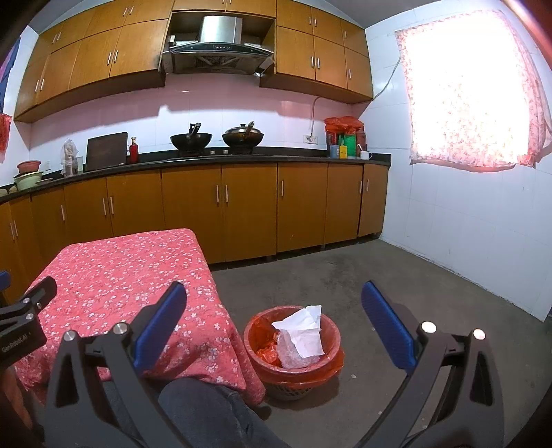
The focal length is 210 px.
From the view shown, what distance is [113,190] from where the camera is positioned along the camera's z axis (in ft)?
3.310

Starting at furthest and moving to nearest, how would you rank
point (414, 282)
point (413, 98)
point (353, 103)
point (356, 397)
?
point (353, 103) → point (413, 98) → point (414, 282) → point (356, 397)

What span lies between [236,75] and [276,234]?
1.489 metres

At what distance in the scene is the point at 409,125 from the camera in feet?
4.774

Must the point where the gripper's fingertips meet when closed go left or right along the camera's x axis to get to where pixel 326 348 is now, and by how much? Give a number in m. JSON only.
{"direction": "right", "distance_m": 0.158}

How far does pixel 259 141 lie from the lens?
1.502 m

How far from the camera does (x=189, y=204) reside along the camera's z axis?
1.232 metres

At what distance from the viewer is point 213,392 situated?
9.37 inches

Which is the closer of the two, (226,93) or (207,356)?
(207,356)

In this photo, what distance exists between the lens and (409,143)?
1504mm

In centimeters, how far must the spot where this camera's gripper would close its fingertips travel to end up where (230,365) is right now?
25.1

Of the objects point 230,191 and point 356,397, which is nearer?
point 356,397

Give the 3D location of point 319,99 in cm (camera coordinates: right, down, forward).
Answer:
(47.4, -133.1, 193.6)

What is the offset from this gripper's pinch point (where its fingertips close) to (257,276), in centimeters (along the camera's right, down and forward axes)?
(-11.2, 30.3, 124.6)

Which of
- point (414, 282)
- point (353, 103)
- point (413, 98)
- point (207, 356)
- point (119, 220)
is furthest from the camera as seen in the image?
point (353, 103)

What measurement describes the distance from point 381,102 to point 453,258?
160.9cm

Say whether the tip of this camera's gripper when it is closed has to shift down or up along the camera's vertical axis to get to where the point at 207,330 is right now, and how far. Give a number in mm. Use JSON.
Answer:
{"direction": "down", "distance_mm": 126}

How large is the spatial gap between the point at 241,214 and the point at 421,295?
1293mm

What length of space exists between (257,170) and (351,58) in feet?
5.298

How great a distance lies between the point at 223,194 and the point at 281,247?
1.922 ft

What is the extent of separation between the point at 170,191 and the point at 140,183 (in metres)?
0.203

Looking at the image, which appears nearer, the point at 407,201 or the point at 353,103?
the point at 407,201

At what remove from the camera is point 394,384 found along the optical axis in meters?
0.539

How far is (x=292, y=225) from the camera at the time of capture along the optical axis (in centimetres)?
155.5

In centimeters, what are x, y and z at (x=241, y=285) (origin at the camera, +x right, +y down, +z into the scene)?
(-20.7, 37.4, 127.2)

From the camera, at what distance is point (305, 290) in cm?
122.2

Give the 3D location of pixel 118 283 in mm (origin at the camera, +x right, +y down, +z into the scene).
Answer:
(-351, 131, 368)
